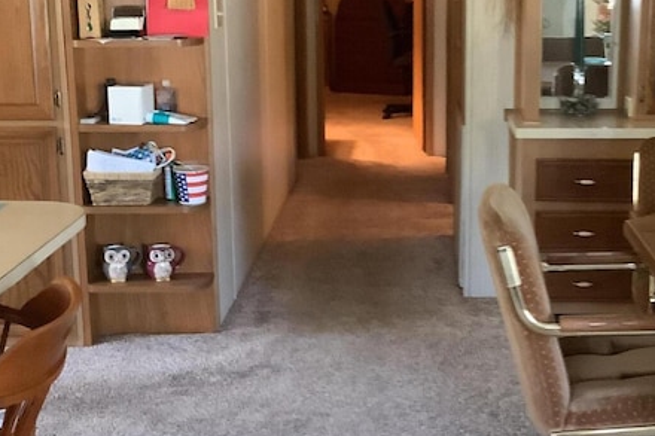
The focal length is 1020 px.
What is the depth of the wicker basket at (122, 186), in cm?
381.2
